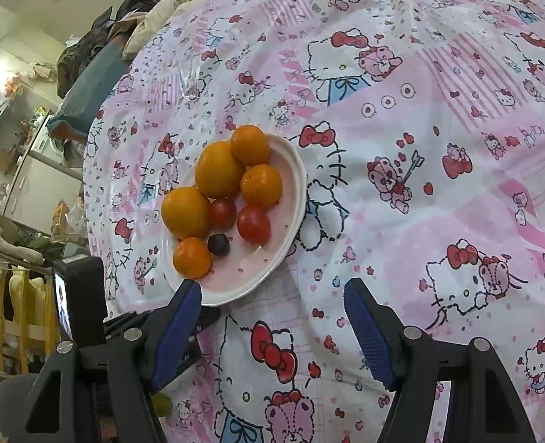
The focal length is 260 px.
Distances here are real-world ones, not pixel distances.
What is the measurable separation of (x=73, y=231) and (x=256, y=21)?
6.842ft

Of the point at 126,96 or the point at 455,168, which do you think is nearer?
the point at 455,168

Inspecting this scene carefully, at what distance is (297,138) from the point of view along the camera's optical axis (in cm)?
26.2

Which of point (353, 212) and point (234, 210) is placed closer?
point (353, 212)

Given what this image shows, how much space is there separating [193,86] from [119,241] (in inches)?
12.36

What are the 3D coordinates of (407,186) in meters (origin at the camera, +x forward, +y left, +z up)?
(0.191, -0.112, 0.028)

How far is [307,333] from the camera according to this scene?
192 mm

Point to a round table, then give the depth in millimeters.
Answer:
[449, 107], 174 millimeters

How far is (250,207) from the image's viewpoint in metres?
0.24

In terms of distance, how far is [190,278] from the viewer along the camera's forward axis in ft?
0.86

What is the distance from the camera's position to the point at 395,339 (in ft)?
0.23

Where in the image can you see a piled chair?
(86, 61)

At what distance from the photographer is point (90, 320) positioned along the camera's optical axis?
0.12 m

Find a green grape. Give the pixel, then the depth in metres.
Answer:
(162, 404), 0.219 metres

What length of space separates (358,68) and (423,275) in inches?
8.93

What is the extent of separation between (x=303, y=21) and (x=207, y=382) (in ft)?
1.70

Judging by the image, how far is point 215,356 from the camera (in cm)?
23.5

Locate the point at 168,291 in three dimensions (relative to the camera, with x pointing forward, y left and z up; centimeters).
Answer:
(28.7, 12.6, -8.6)

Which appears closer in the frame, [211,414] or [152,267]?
[211,414]

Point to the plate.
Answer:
(255, 265)

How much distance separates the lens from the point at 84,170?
0.46 m
